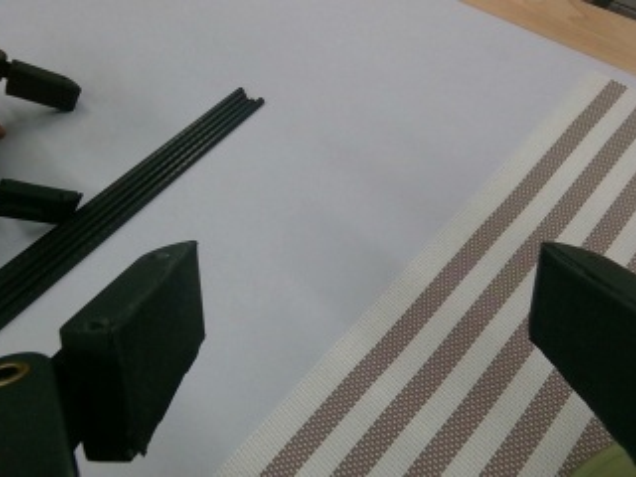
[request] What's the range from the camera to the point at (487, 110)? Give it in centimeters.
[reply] 26.9
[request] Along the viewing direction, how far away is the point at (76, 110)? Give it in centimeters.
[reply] 30.7
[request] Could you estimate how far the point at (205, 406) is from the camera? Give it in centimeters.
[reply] 20.1
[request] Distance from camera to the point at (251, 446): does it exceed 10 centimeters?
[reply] yes
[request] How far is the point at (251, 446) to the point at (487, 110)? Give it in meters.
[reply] 0.233
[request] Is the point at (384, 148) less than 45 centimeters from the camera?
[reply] yes
